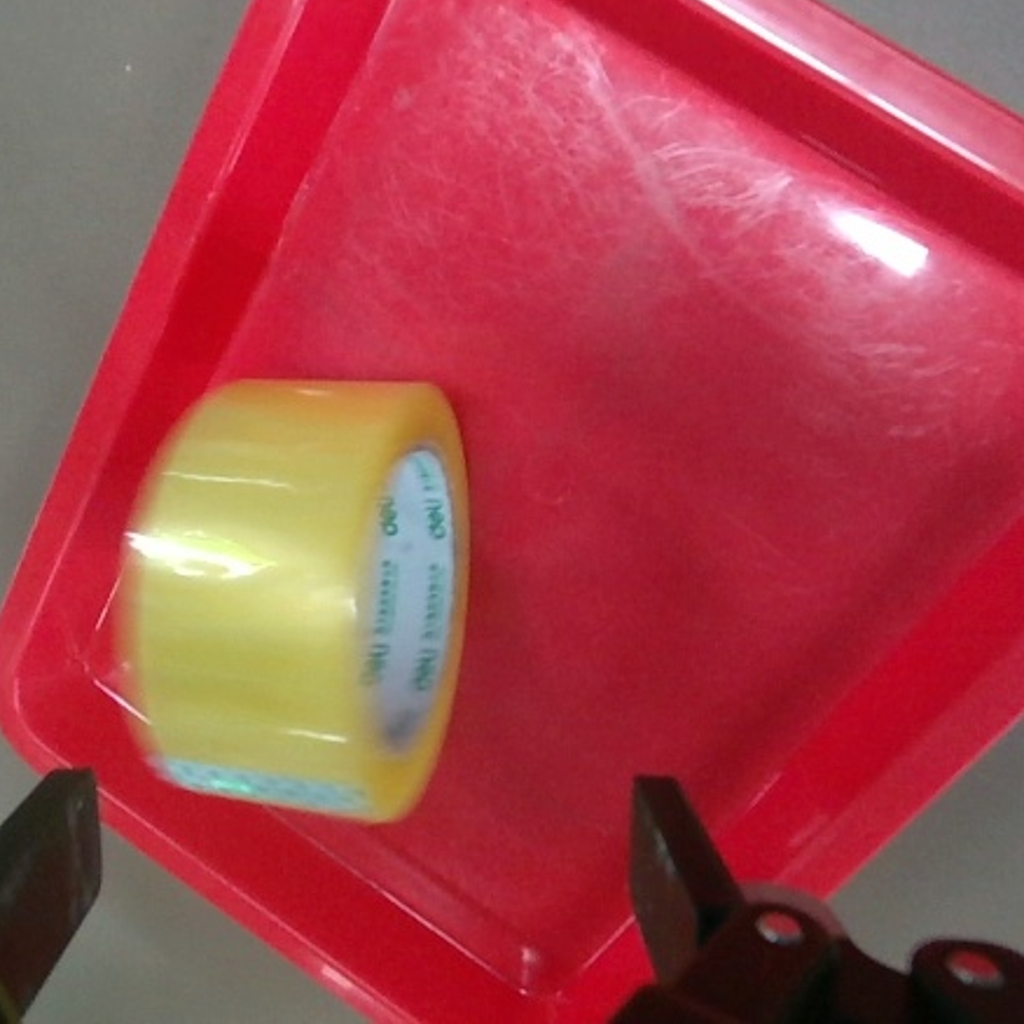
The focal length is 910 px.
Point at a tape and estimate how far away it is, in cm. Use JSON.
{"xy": [295, 578], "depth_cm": 18.8}
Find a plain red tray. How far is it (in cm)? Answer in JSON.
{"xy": [798, 344], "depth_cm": 24.2}
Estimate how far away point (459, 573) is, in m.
0.273
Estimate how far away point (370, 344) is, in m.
0.278
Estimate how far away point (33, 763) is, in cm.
32.6
